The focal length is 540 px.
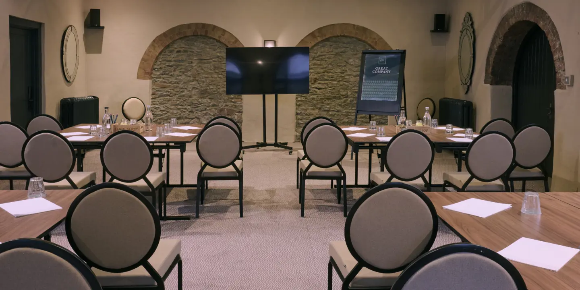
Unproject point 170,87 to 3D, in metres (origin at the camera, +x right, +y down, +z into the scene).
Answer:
(-2.25, -1.08, 10.07)

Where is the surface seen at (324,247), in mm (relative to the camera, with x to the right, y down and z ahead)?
(263, 781, 4094)

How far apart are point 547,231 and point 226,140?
2998 millimetres

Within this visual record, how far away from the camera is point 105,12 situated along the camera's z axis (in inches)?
381

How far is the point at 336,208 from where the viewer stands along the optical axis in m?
5.27

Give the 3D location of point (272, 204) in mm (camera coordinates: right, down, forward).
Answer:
(-182, 607, 5430)

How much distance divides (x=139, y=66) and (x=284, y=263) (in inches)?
276

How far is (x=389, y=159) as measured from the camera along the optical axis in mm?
4293

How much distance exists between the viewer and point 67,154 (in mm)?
4160

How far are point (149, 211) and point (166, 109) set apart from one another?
26.4ft

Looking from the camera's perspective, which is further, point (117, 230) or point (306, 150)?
point (306, 150)

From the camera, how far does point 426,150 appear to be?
427cm

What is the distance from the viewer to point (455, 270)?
141cm

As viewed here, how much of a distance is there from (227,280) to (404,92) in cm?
653

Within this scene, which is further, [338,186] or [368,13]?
[368,13]

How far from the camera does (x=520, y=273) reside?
177 centimetres

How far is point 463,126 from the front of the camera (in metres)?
8.46

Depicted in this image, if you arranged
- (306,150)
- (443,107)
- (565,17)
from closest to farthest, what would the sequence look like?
(306,150) < (565,17) < (443,107)

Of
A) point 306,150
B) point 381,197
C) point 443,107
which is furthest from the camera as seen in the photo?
point 443,107

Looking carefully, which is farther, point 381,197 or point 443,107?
point 443,107

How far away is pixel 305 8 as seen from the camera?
984 centimetres

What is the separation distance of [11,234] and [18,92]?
6221 millimetres

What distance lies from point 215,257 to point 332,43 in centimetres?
694
